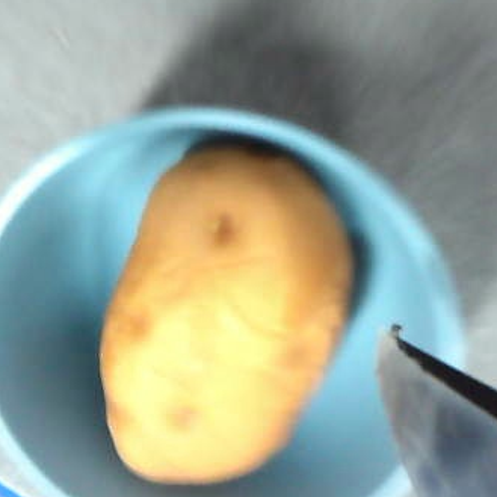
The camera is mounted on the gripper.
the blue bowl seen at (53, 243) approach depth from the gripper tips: 6cm.
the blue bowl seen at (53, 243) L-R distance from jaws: Left 3cm.
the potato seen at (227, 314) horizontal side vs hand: Right.
